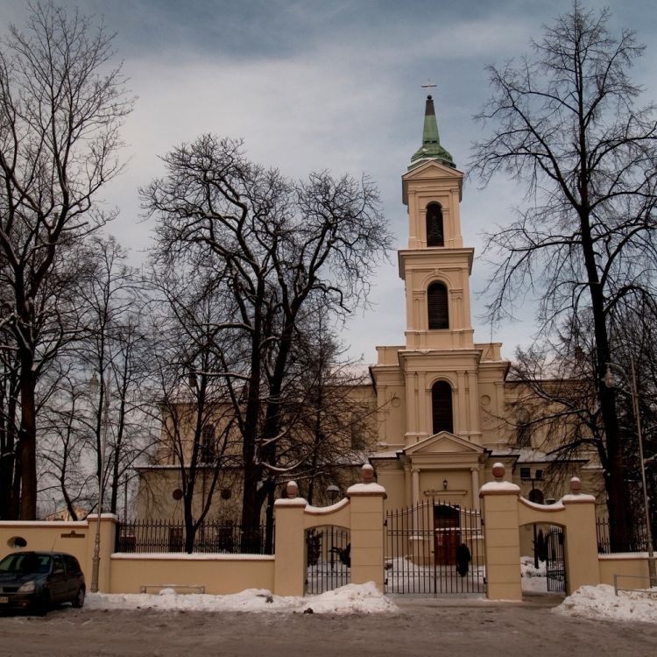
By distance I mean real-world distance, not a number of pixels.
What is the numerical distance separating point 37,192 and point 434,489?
26239mm

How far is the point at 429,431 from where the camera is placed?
43.9 meters

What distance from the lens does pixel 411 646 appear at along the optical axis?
13.9m

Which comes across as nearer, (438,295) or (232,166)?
(232,166)

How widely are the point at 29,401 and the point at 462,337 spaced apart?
90.3ft

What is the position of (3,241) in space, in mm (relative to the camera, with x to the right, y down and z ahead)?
(-9428, -2525, 23016)

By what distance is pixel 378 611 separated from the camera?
1786cm

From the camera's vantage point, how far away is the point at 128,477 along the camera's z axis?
3441 cm

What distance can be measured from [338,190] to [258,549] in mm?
12318

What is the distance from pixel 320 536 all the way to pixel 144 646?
34.2 ft

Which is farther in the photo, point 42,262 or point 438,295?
point 438,295

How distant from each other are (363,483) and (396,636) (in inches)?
250

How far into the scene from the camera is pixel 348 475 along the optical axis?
135 feet

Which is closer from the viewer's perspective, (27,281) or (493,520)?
(493,520)

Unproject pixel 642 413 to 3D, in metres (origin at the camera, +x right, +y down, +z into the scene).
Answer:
(10.80, 2.94, 27.33)

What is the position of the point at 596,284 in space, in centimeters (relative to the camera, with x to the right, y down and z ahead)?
(785, -129, 2322)

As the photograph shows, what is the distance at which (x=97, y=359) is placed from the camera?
99.7 feet

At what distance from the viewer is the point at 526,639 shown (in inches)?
583

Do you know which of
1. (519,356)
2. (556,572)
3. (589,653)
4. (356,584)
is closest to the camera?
(589,653)

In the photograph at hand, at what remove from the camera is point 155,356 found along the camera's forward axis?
28703mm

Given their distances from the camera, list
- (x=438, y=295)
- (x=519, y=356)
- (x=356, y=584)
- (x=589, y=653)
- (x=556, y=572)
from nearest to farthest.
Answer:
(x=589, y=653), (x=356, y=584), (x=556, y=572), (x=519, y=356), (x=438, y=295)

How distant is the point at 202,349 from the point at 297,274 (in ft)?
15.4

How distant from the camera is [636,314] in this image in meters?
22.9
